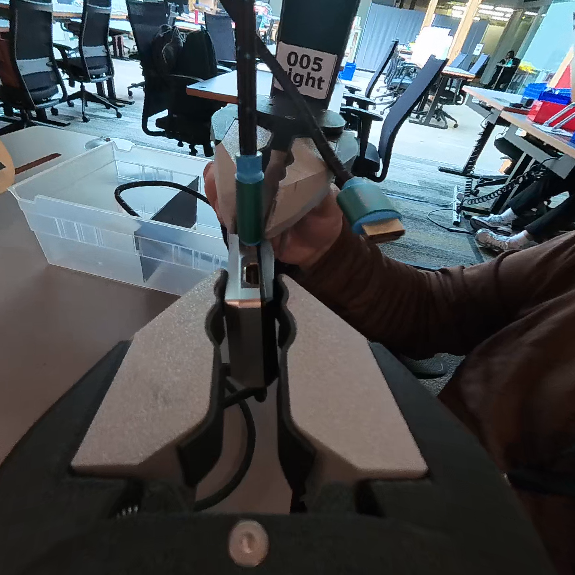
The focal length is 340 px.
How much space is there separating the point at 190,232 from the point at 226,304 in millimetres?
252

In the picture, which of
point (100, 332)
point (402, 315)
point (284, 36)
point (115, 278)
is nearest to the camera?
point (284, 36)

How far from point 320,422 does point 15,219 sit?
59.5cm

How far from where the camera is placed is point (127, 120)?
11.785 feet

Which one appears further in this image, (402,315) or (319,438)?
(402,315)

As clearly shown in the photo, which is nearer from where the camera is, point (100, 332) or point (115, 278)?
point (100, 332)

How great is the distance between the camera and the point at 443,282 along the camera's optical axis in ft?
1.537

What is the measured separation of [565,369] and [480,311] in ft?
0.506

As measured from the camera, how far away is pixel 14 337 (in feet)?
1.024

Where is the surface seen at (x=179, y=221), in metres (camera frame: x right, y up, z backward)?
(-0.159, 0.093, -0.478)

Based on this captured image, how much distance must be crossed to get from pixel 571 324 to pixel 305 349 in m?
0.307

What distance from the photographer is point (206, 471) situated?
2.85 inches

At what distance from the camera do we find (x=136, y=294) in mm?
397

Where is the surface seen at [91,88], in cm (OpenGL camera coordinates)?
(-238.6, 237.5, -398.3)

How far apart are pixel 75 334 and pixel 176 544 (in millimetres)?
354

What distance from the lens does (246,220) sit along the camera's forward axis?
0.133m

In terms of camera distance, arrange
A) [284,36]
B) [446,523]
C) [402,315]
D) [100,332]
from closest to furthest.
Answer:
[446,523] → [284,36] → [100,332] → [402,315]

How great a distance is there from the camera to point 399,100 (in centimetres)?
228.1

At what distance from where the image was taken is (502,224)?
2758mm

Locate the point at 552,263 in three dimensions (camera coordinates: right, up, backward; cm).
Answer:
(26.1, 2.2, -37.3)

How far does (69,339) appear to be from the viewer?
1.062 ft

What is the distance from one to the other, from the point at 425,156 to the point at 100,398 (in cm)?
486.0

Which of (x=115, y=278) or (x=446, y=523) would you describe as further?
(x=115, y=278)
